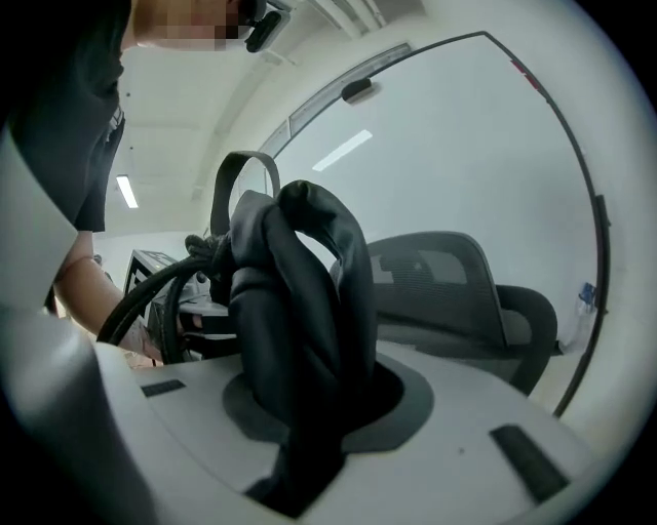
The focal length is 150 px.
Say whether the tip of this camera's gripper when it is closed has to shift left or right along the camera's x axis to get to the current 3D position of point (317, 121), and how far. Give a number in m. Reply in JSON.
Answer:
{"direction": "left", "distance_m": 0.043}

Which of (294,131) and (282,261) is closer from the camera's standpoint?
(282,261)

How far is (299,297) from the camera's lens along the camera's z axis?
0.210 ft

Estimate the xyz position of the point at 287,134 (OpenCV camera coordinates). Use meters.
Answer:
(-0.369, -1.126, 1.129)

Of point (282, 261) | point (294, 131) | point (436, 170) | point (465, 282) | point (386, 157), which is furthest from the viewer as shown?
point (294, 131)

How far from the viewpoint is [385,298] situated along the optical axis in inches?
11.48

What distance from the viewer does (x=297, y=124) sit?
1065 millimetres

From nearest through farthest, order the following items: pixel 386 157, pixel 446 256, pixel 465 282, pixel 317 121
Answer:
pixel 465 282 → pixel 446 256 → pixel 386 157 → pixel 317 121

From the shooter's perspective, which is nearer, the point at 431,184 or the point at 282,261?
the point at 282,261

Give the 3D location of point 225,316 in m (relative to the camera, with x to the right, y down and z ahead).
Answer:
(-0.103, 0.054, 0.132)

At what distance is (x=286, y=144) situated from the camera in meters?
0.681

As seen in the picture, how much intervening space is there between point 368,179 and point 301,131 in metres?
0.476

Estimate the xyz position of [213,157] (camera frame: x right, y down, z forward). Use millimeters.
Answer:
(-2327, -2084, 2320)

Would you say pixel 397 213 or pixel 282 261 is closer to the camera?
pixel 282 261

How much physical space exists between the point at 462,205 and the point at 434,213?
67mm

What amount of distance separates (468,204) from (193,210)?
5.161m

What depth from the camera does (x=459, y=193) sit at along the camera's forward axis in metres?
0.274

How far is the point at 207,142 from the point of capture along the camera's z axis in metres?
1.864

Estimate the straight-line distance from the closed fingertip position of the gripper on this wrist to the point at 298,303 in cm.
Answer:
5.6

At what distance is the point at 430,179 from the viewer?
1.025 feet

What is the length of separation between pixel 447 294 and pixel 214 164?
4.172 m

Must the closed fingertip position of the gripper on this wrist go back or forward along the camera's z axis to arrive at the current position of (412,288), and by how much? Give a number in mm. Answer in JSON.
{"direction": "forward", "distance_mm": 141}

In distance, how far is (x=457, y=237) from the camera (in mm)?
179

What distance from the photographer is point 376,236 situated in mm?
436

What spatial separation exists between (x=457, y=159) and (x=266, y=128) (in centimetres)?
185.8

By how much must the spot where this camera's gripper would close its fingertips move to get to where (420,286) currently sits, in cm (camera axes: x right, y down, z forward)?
(15.7, -1.1, 12.8)

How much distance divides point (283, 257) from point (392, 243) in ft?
0.849
